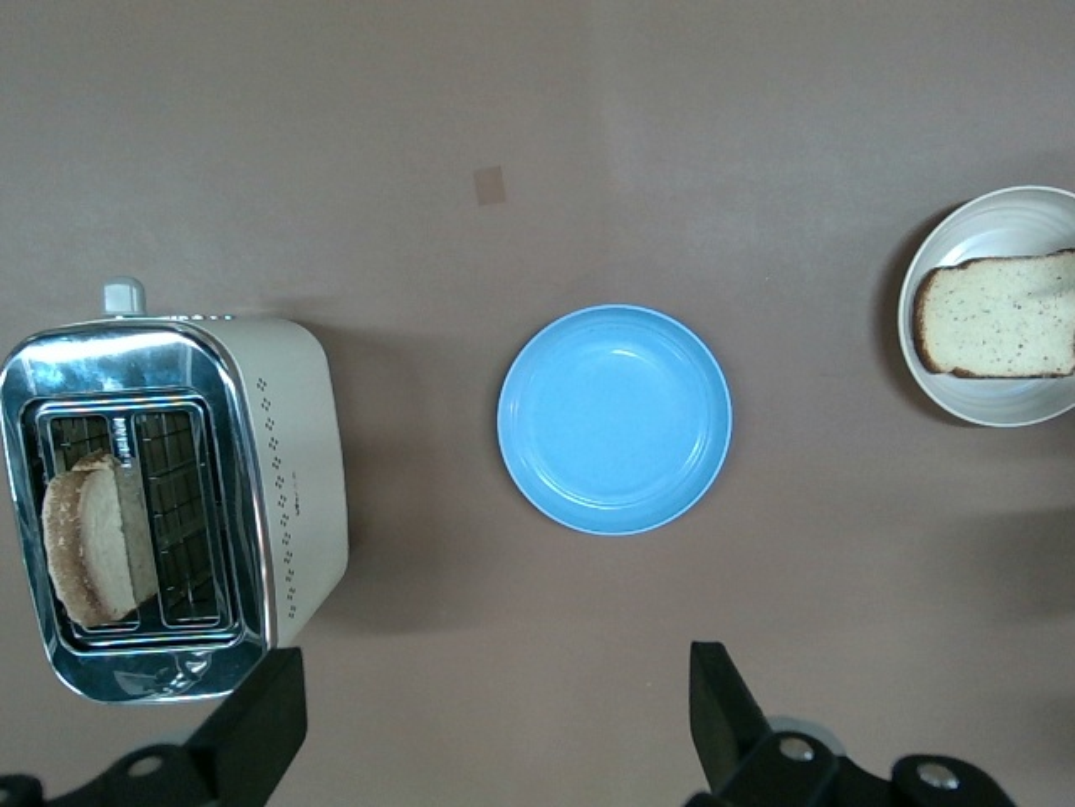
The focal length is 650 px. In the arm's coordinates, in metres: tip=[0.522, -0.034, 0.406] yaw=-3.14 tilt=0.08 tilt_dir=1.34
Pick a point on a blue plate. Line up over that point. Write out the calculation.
Blue plate: at (613, 416)
Spot straight below the gripper: (539, 406)
Gap right in the image ≈ 0.064 m
Gap up in the image ≈ -0.010 m
Image right, in the arm's axes = (cos(yaw), sin(yaw)) = (cos(-3.14), sin(-3.14)) = (-1.000, -0.002)
Image up, in the arm's axes = (-sin(yaw), cos(yaw)) = (0.002, -1.000)
Move = gap right × image right + gap up × image up = 0.064 × (-1.000, -0.002) + (-0.010) × (0.002, -1.000) = (-0.064, 0.010) m
Target = tip + move = (0.522, -0.034) + (-0.064, 0.010) = (0.458, -0.024) m
Length of the move = √((-0.064)² + 0.010²) = 0.065 m
Lined up before moving (within 0.02 m)? 0.065 ≥ 0.02, so no
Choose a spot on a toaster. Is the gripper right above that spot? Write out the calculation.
Toaster: at (210, 407)
Spot straight below the gripper: (539, 406)
Gap right in the image ≈ -0.196 m
Gap up in the image ≈ 0.029 m
Image right, in the arm's axes = (cos(yaw), sin(yaw)) = (cos(-3.14), sin(-3.14)) = (-1.000, -0.002)
Image up, in the arm's axes = (-sin(yaw), cos(yaw)) = (0.002, -1.000)
Move = gap right × image right + gap up × image up = -0.196 × (-1.000, -0.002) + 0.029 × (0.002, -1.000) = (0.196, -0.029) m
Target = tip + move = (0.522, -0.034) + (0.196, -0.029) = (0.718, -0.063) m
Length of the move = √(0.196² + (-0.029)²) = 0.198 m
Lined up (within 0.02 m)? 0.198 ≥ 0.02, so no
